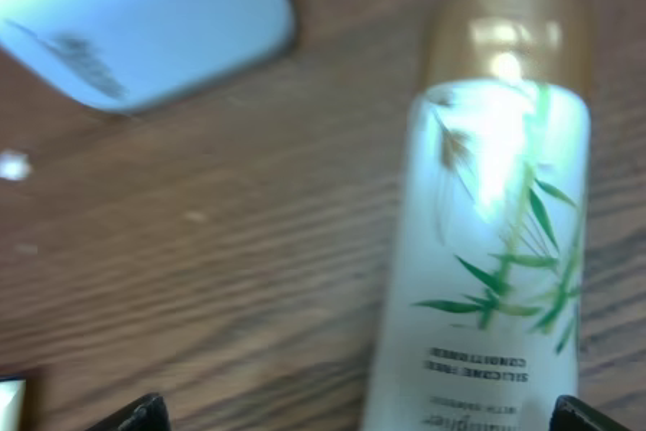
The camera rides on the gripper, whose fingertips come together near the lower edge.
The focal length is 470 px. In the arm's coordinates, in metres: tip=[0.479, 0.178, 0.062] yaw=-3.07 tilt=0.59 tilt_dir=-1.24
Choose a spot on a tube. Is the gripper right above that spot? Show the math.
Tube: pixel (478, 350)
Going straight down, the gripper lands at: (375, 397)
Offset right in the image ≈ 0.026 m
Offset up in the image ≈ 0.013 m
Image right, in the arm's axes = (cos(yaw), sin(yaw)) = (cos(-3.07), sin(-3.07)) = (-0.997, -0.072)
Image up, in the arm's axes = (-sin(yaw), cos(yaw)) = (0.072, -0.997)
Move = offset right × image right + offset up × image up = 0.026 × (-0.997, -0.072) + 0.013 × (0.072, -0.997) = (-0.025, -0.015) m
Target = tip + move = (0.479, 0.178) + (-0.025, -0.015) = (0.454, 0.163) m
Length of the move = √((-0.025)² + (-0.015)²) = 0.029 m
Lined up (within 0.02 m)? 0.029 ≥ 0.02, so no
